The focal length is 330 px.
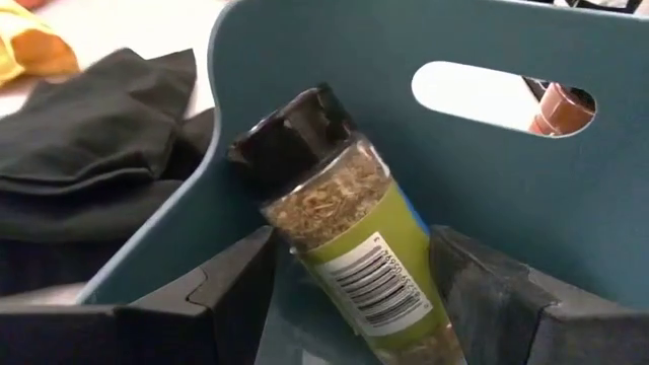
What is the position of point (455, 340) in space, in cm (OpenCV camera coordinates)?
(4.2, 5.1, 10.7)

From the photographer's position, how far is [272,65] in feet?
0.36

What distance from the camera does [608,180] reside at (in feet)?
0.39

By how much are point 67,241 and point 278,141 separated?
127 mm

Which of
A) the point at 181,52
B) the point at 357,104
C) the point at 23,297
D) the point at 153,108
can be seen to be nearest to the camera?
the point at 357,104

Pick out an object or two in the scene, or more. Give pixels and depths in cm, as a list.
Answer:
- dark-lidded spice jar (349, 233): 9.7 cm

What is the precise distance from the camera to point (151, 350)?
0.132ft

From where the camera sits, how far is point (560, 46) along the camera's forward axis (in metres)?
0.10

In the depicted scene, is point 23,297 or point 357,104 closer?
point 357,104

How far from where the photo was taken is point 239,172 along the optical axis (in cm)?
10.4

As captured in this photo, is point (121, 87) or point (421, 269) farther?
point (121, 87)

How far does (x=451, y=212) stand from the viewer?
14.8 centimetres

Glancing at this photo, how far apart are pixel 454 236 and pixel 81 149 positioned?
0.608 ft

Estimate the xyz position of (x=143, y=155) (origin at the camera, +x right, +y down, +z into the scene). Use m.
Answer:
(-0.102, -0.017, 0.181)

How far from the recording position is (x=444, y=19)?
4.22 inches

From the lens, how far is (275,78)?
0.366ft

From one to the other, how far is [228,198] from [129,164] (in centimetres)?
9.7
